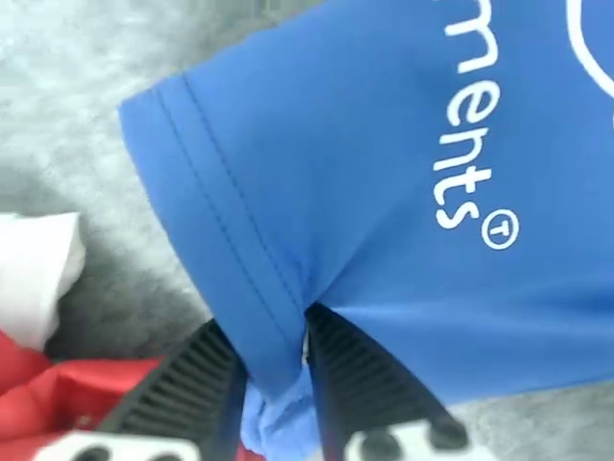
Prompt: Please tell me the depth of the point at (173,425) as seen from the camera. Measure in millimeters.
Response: 82

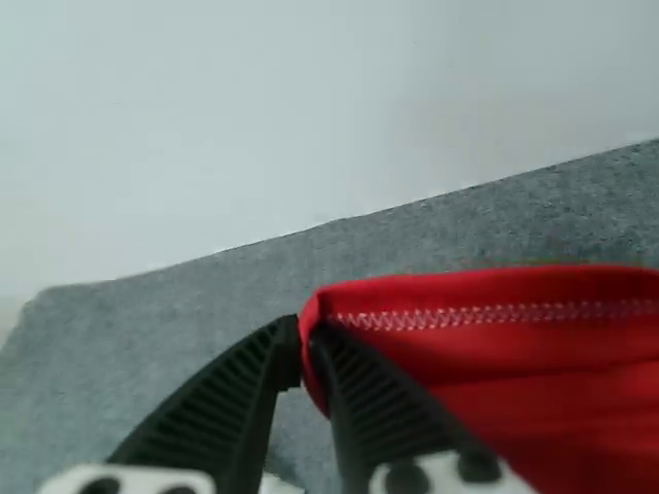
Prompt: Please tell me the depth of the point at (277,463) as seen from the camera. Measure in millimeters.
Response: 347

